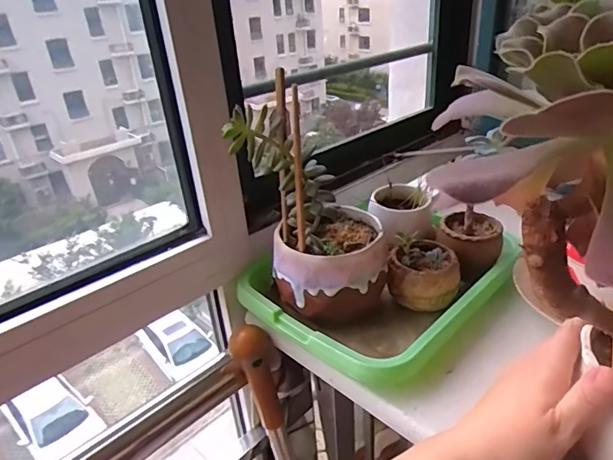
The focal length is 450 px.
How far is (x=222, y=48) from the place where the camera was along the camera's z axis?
475mm

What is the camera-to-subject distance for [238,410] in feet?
2.18

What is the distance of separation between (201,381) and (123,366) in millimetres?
333

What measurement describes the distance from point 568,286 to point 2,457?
0.63 meters

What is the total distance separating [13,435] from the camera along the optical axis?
1.784 ft

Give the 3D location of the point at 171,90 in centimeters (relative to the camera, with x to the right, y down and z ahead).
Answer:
(-13.4, -13.9, 46.0)

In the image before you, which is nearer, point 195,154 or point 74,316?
point 74,316

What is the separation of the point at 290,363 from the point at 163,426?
0.553 ft

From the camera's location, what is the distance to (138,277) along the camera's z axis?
0.49m

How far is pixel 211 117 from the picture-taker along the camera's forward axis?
482 millimetres

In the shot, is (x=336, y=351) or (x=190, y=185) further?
(x=190, y=185)

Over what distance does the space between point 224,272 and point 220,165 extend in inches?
5.36

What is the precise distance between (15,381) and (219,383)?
20.4cm

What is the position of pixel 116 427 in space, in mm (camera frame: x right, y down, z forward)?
(-199, 207, 489)

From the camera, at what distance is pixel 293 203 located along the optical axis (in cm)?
44.4

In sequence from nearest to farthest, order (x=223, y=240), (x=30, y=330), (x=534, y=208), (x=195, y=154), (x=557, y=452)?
(x=534, y=208) → (x=557, y=452) → (x=30, y=330) → (x=195, y=154) → (x=223, y=240)

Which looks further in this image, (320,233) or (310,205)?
(320,233)

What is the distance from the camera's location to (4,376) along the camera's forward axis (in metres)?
0.42

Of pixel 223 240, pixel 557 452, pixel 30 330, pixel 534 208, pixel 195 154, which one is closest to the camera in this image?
pixel 534 208

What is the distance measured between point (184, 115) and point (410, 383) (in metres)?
0.35

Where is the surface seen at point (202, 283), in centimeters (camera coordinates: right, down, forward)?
(-12.3, 6.4, 54.9)

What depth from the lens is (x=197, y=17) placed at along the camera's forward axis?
433 millimetres

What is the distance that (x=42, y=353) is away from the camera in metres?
0.44
